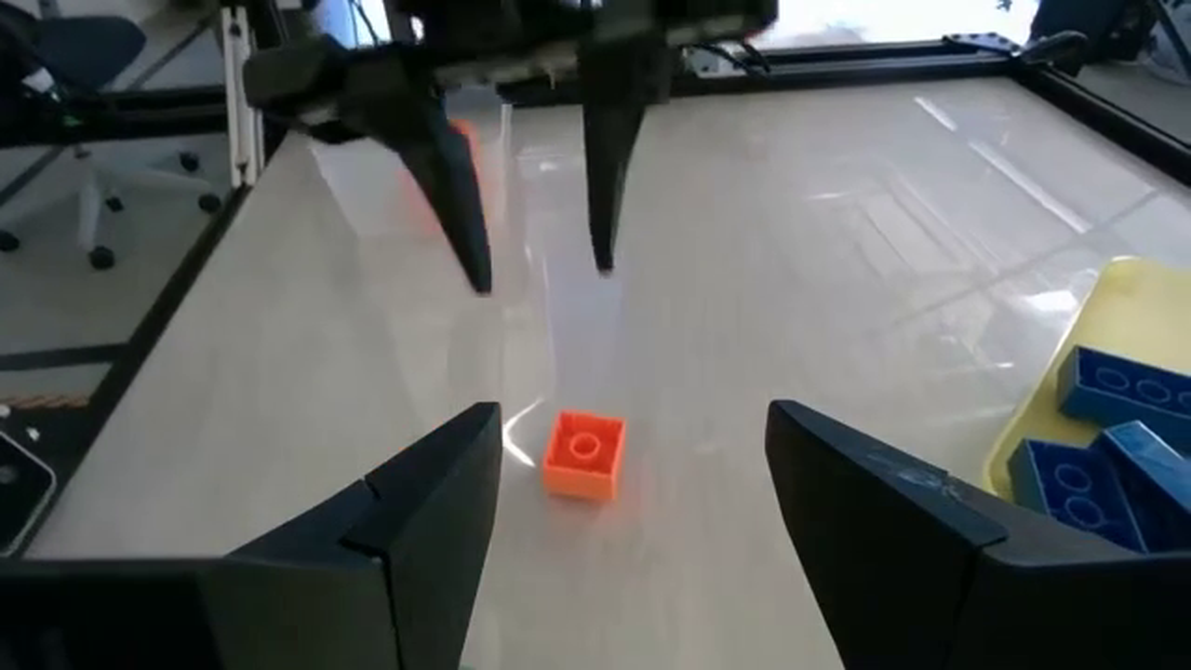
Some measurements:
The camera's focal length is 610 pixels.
The orange block at (581,471) is roughly 1.3 in across.
